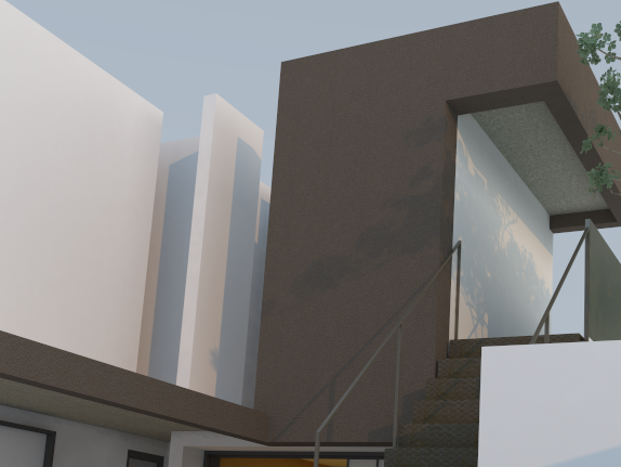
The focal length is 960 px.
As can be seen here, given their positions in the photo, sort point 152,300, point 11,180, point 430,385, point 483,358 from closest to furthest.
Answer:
point 483,358 → point 430,385 → point 11,180 → point 152,300

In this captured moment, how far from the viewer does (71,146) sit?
9566mm

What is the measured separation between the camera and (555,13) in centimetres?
841

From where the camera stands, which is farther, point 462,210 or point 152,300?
point 152,300

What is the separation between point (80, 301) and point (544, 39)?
493cm

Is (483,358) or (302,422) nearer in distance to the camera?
(483,358)

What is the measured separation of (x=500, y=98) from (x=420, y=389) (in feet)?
8.71

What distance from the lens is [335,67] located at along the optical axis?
938cm

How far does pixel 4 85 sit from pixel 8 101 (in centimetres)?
14

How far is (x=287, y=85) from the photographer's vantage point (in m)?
9.60

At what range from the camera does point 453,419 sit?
7.14m

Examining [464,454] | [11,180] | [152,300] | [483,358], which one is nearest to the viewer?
[483,358]

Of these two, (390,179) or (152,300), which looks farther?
(152,300)

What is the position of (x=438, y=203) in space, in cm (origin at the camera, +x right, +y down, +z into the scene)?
(111, -26, 837)

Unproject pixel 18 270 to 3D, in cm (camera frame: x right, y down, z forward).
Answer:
(-265, 34, 873)

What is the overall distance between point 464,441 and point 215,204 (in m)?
4.40

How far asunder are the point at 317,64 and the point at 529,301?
3482 millimetres

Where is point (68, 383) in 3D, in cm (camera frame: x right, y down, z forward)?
(-162, 100, 634)

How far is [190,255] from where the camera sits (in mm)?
9929

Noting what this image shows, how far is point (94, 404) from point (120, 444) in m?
1.87

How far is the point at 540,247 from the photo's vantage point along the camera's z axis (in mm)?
11092

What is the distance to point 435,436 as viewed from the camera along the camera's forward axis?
6.92 meters

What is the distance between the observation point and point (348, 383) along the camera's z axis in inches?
323
